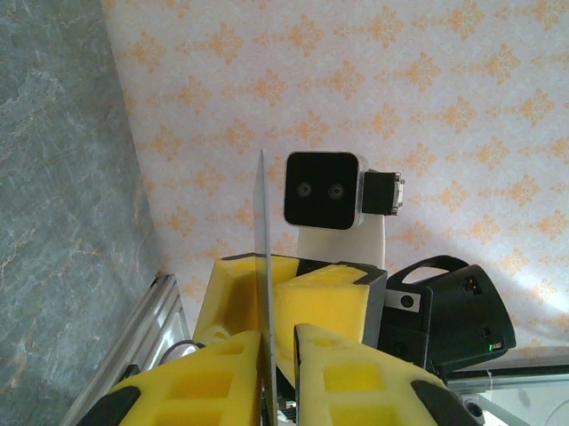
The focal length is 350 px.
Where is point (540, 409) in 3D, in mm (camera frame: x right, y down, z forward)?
(568, 427, 757)

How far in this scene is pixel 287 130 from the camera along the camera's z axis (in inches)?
23.03

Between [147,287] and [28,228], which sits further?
[147,287]

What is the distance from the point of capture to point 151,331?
547 millimetres

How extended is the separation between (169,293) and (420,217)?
1.572ft

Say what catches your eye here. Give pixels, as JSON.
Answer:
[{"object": "edge-on card", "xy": [264, 231]}]

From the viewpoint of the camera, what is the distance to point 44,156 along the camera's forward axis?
33.5 cm

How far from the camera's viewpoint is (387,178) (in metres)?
0.19

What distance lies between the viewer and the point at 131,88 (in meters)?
0.56

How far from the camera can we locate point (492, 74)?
21.88 inches

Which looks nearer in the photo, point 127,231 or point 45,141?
point 45,141

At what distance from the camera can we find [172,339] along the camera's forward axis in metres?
0.63

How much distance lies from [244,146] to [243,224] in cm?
14.2

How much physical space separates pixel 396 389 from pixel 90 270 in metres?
0.41

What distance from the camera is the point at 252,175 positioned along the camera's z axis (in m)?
0.61

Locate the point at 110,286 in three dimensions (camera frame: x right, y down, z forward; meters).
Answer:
(-0.214, 0.092, 0.440)

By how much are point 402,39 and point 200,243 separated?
0.48 metres

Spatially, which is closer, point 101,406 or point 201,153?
point 101,406
